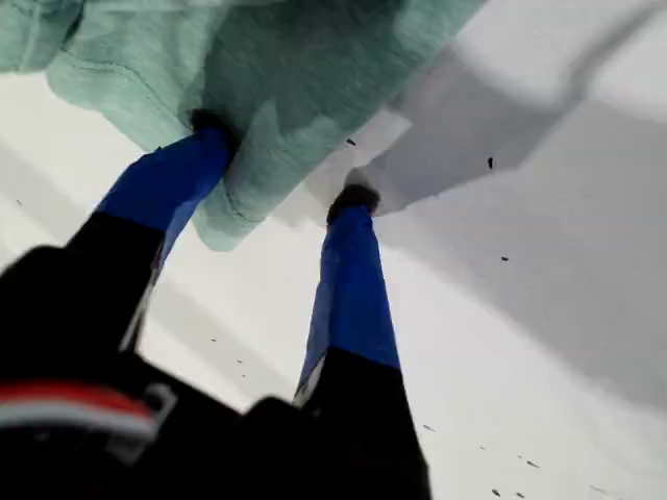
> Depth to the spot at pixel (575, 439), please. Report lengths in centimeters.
17 cm from the camera.
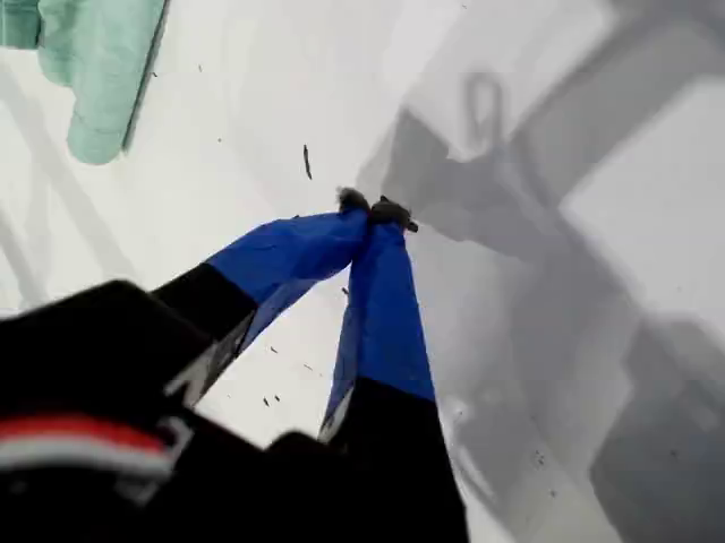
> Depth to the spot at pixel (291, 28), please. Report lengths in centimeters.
17 cm from the camera.
